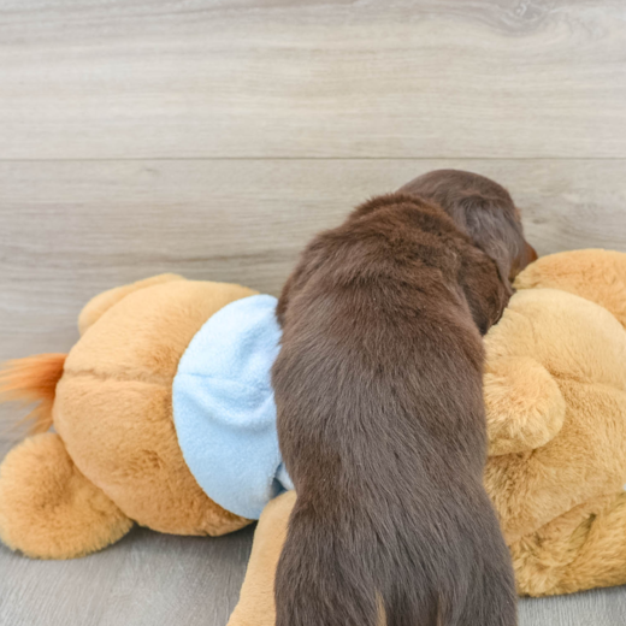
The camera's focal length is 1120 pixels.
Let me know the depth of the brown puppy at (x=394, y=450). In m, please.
0.527
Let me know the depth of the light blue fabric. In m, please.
0.620
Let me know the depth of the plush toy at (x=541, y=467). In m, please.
0.600
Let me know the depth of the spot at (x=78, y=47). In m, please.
0.692
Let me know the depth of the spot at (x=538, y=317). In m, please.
0.612
